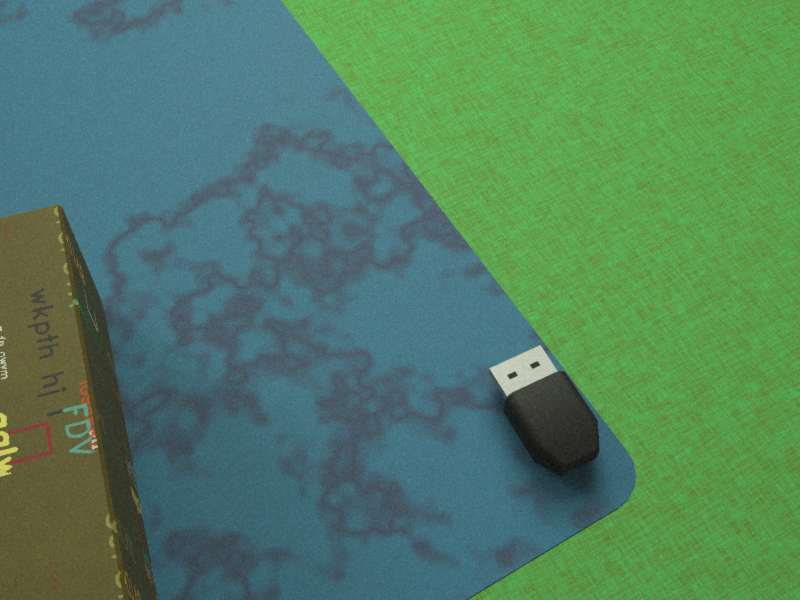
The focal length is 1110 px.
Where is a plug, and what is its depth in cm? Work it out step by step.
Position in the image: (547, 412)
Opposite edges: (513, 357), (581, 465)
Span in pixels = √((581 − 513)² + (465 − 357)²) = 128 px
Real span ≈ 3.0 cm
Distance = focal length × real span / span in pixels = 1110 × 3.0 / 128 = 26.0 cm
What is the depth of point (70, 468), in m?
0.210
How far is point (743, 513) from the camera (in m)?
1.043
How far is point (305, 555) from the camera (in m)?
0.246
